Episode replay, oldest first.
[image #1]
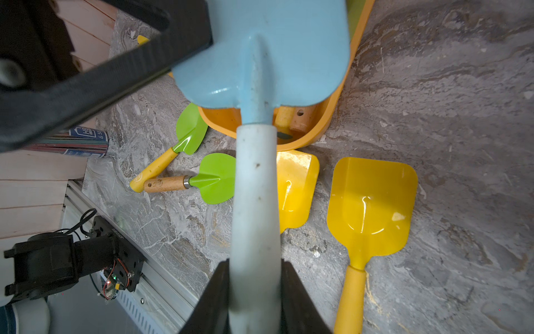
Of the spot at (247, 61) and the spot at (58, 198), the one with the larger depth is the spot at (58, 198).
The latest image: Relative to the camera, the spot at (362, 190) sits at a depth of 18.9 cm.
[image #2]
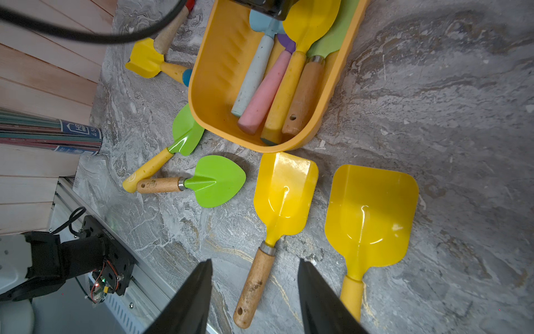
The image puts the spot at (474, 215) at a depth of 15.5 cm.
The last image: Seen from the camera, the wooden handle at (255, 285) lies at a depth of 21.0 cm.
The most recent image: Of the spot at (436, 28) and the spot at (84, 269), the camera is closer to the spot at (436, 28).
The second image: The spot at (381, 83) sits 19.3 cm from the camera.
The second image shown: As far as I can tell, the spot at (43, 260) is 27.9 cm from the camera.
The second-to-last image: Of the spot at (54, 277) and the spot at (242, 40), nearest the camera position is the spot at (242, 40).
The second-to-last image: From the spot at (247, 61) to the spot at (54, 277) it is 42.3 cm.
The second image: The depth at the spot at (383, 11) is 19.8 cm.
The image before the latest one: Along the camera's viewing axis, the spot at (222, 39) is 7.9 cm out.
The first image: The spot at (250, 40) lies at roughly 7.7 cm from the camera.
